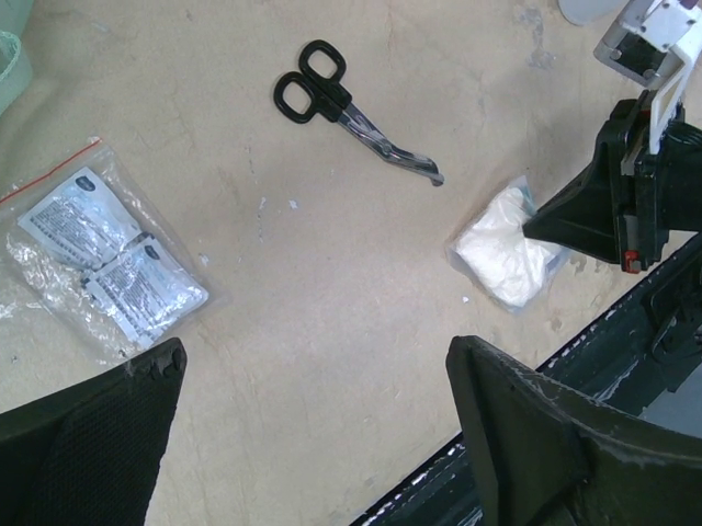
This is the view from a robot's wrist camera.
The scissors at (331,99) lies ahead of the gripper tips, along the gripper axis, by 233 mm.
